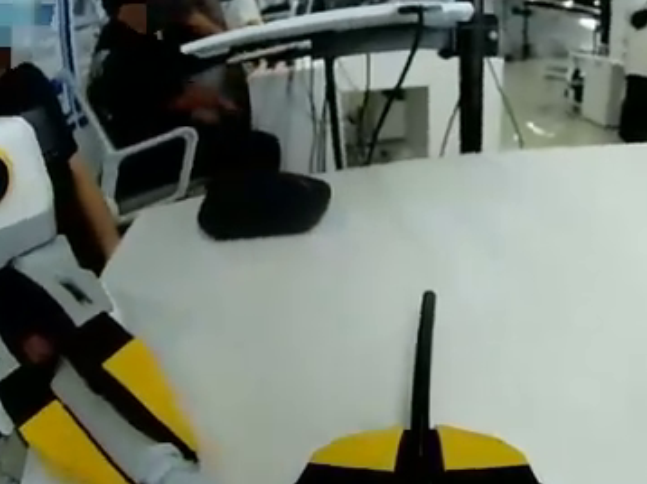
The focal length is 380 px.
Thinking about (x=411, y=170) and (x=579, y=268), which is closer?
(x=579, y=268)

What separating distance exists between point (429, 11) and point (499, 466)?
335 mm

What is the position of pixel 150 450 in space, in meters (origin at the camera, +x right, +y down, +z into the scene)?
(-0.059, 0.065, 0.101)

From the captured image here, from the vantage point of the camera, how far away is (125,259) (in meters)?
0.265

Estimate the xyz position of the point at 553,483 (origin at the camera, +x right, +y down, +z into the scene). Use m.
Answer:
(0.070, 0.080, 0.090)

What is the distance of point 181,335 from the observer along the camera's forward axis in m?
0.185

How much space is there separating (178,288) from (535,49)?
5.545m

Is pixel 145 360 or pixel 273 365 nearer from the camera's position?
pixel 145 360

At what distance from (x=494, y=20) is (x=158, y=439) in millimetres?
541

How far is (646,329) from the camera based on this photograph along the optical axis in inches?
5.18

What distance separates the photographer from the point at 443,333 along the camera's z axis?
6.37 inches

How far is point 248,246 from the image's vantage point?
0.833 ft

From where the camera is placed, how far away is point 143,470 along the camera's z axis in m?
0.094

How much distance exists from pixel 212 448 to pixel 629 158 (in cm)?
46.7

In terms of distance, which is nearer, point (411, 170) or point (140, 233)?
point (140, 233)

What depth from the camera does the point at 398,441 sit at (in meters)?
0.091

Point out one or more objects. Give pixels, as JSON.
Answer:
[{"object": "cable", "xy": [423, 345]}]

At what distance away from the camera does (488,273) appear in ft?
0.632
